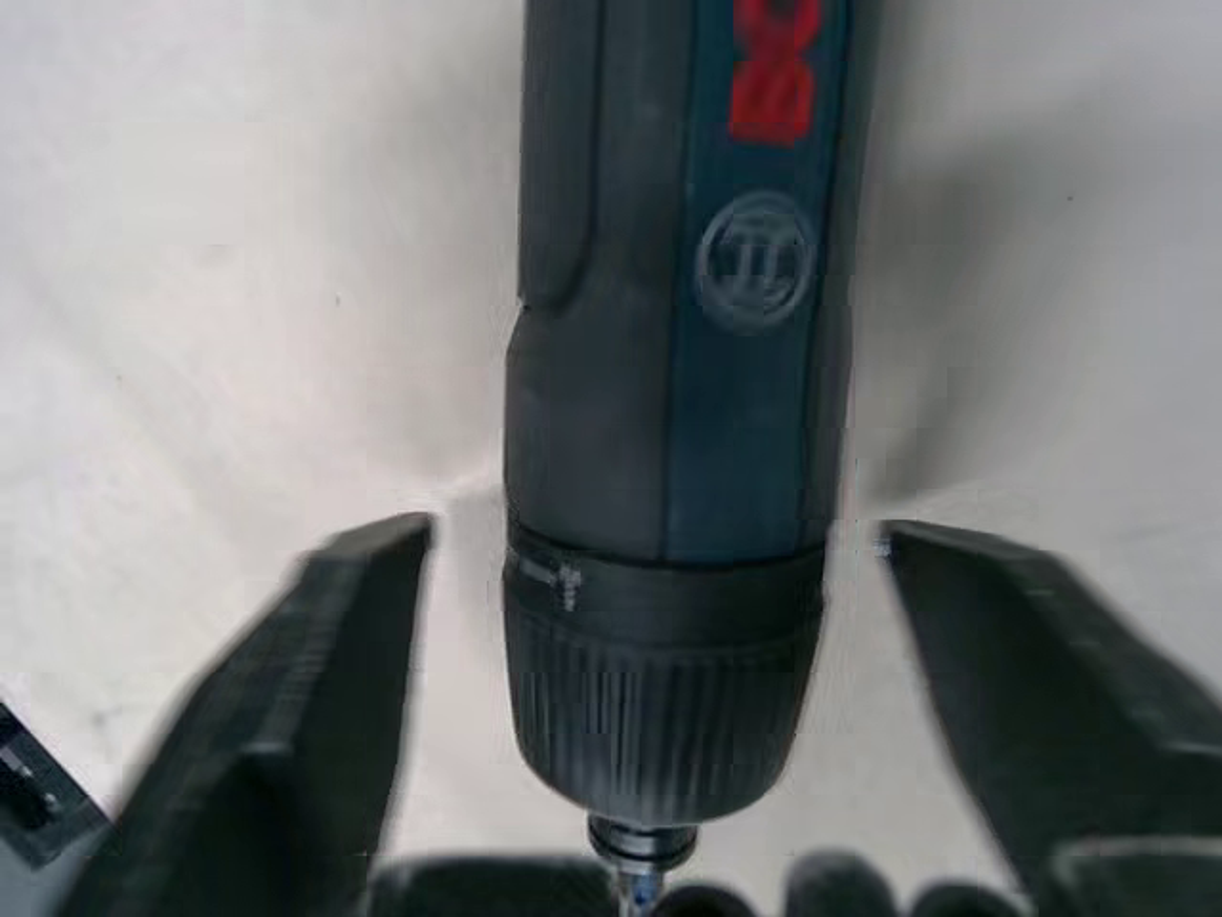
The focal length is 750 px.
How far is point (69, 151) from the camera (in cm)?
9.3
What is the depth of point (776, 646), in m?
0.087
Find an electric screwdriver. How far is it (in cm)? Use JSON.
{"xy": [694, 128], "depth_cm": 6.9}
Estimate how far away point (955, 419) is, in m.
0.099
